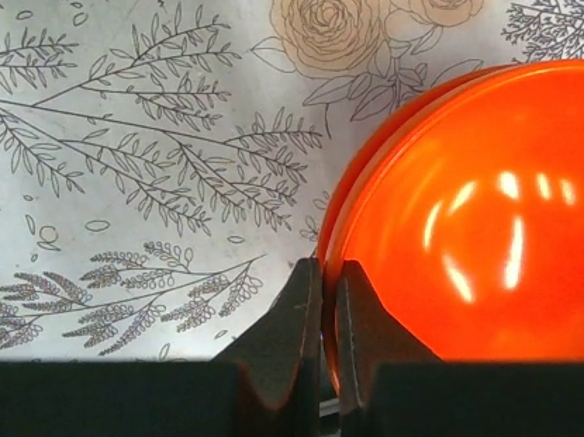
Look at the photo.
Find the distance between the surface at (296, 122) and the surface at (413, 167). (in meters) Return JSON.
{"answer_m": 0.058}
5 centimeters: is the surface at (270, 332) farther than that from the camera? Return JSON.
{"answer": true}
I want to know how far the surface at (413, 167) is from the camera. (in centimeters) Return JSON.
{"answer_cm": 16.3}
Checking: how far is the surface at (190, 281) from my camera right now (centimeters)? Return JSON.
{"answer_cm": 22.1}
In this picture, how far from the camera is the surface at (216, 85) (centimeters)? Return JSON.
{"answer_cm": 20.3}
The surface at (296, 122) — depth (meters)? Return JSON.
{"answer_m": 0.208}
